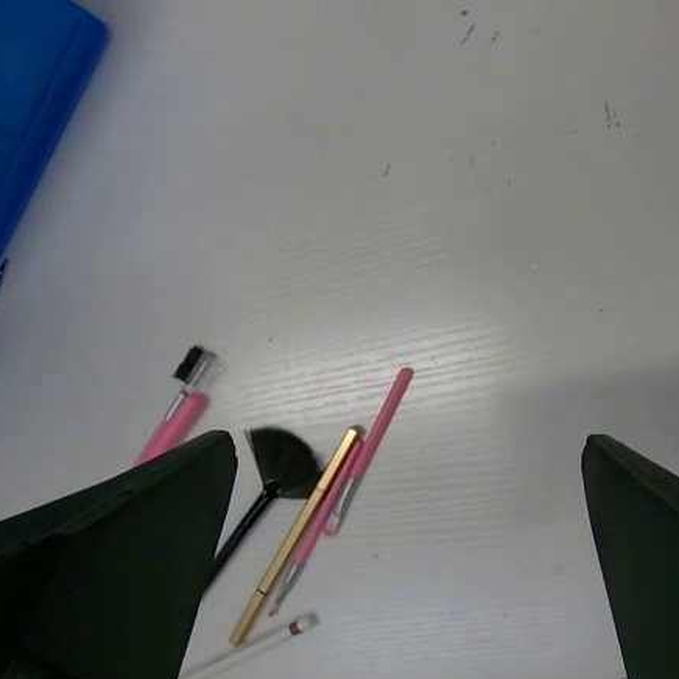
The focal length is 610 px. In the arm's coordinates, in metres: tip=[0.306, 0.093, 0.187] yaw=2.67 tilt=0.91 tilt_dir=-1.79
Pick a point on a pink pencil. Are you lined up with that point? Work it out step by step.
Pink pencil: at (396, 393)
Where the gripper would land if it went straight down: (522, 406)
Error right in the image ≈ -0.067 m
Error up in the image ≈ 0.006 m
Image right, in the arm's axes = (cos(yaw), sin(yaw)) = (cos(2.67), sin(2.67)) = (-0.891, 0.454)
Image up, in the arm's axes = (-sin(yaw), cos(yaw)) = (-0.454, -0.891)
Move = error right · image right + error up · image up = -0.067 · (-0.891, 0.454) + 0.006 · (-0.454, -0.891) = (0.057, -0.036) m
Target = tip + move = (0.306, 0.093) + (0.057, -0.036) = (0.363, 0.057) m
Length of the move = √(0.057² + (-0.036)²) = 0.067 m
Lined up (within 0.02 m)? 0.067 ≥ 0.02, so no
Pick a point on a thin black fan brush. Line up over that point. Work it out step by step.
Thin black fan brush: at (288, 466)
Where the gripper would land if it went straight down: (522, 406)
Error right in the image ≈ -0.131 m
Error up in the image ≈ -0.036 m
Image right, in the arm's axes = (cos(yaw), sin(yaw)) = (cos(2.67), sin(2.67)) = (-0.891, 0.454)
Image up, in the arm's axes = (-sin(yaw), cos(yaw)) = (-0.454, -0.891)
Move = error right · image right + error up · image up = -0.131 · (-0.891, 0.454) + (-0.036) · (-0.454, -0.891) = (0.133, -0.027) m
Target = tip + move = (0.306, 0.093) + (0.133, -0.027) = (0.439, 0.066) m
Length of the move = √(0.133² + (-0.027)²) = 0.136 m
Lined up already (within 0.02 m)? 0.136 ≥ 0.02, so no
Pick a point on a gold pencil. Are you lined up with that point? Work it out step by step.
Gold pencil: at (254, 606)
Where the gripper would land if it went straight down: (522, 406)
Error right in the image ≈ -0.154 m
Error up in the image ≈ -0.120 m
Image right, in the arm's axes = (cos(yaw), sin(yaw)) = (cos(2.67), sin(2.67)) = (-0.891, 0.454)
Image up, in the arm's axes = (-sin(yaw), cos(yaw)) = (-0.454, -0.891)
Move = error right · image right + error up · image up = -0.154 · (-0.891, 0.454) + (-0.120) · (-0.454, -0.891) = (0.192, 0.037) m
Target = tip + move = (0.306, 0.093) + (0.192, 0.037) = (0.498, 0.130) m
Length of the move = √(0.192² + 0.037²) = 0.196 m
Lined up (within 0.02 m)? 0.196 ≥ 0.02, so no
